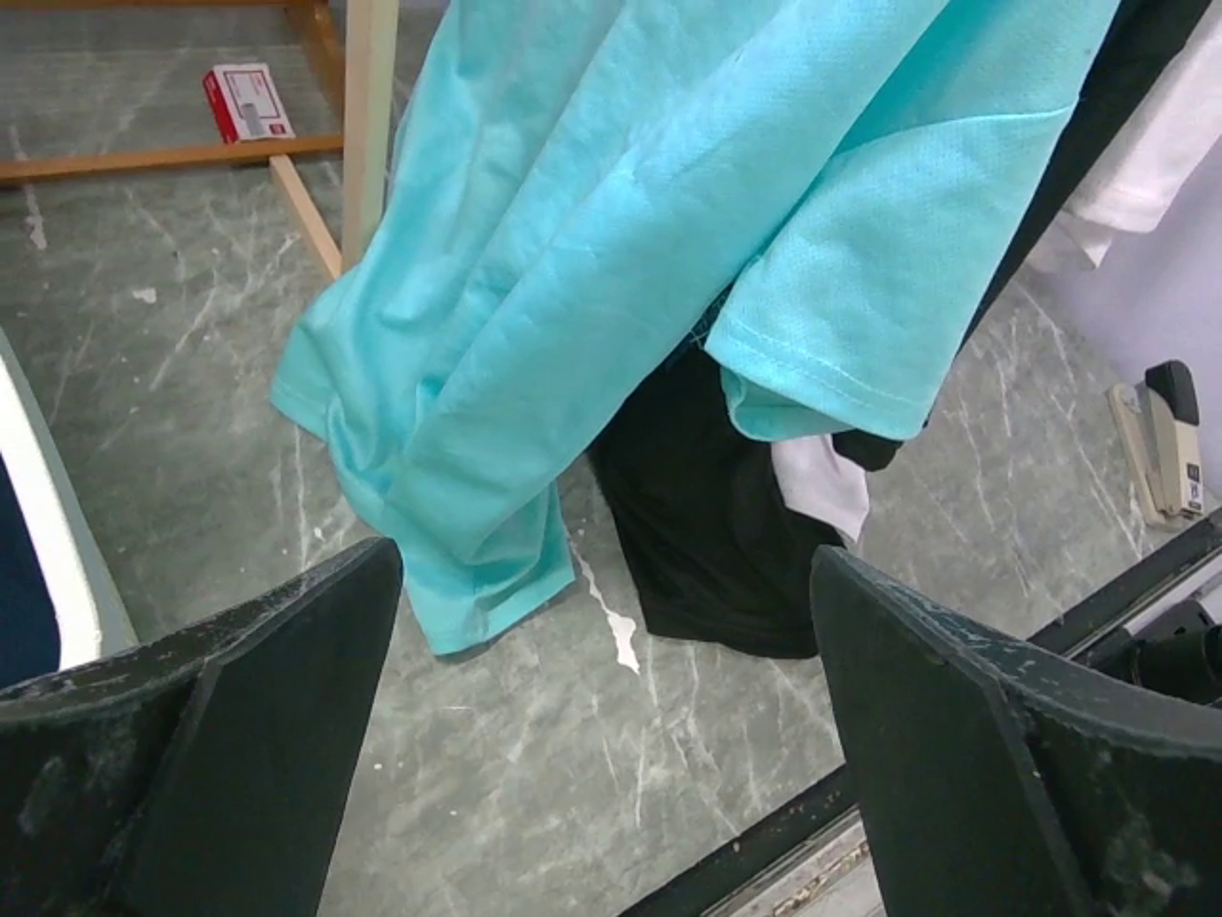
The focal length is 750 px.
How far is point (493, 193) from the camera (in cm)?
37.2
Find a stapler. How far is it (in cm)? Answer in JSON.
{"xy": [1169, 436], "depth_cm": 64.0}
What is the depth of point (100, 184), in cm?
47.9
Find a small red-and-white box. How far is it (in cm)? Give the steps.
Pixel: (249, 100)
Opposite edges: (214, 116), (275, 93)
Span in the image = √((275 - 214)² + (116 - 93)²) = 65 px
Actual span ≈ 4.5 cm
Depth = focal length · actual span / span in the image = 750 · 4.5 / 65 = 51.9 cm
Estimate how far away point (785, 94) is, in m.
0.20
